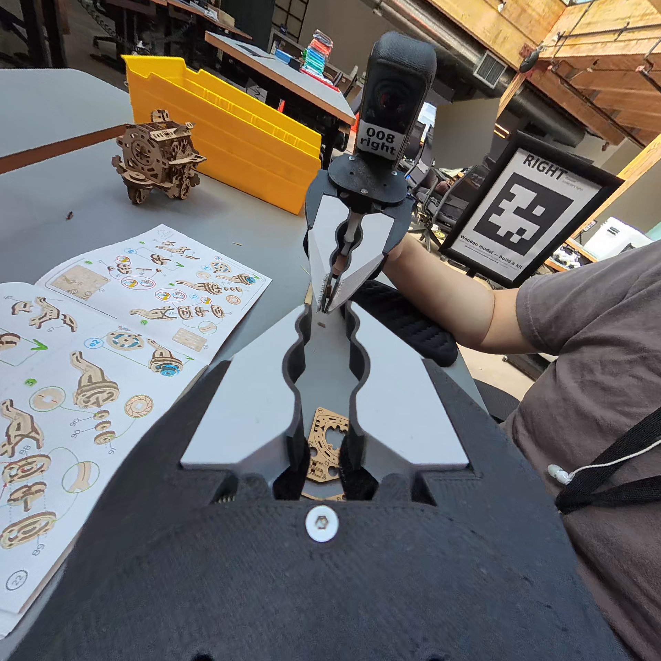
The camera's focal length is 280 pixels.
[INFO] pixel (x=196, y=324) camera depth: 24 centimetres
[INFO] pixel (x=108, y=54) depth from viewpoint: 310 centimetres
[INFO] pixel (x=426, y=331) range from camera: 39 centimetres
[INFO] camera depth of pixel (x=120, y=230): 29 centimetres
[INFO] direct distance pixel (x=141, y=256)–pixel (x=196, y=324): 10 centimetres
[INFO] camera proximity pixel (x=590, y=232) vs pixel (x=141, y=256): pixel (x=141, y=256)
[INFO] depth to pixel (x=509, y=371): 206 centimetres
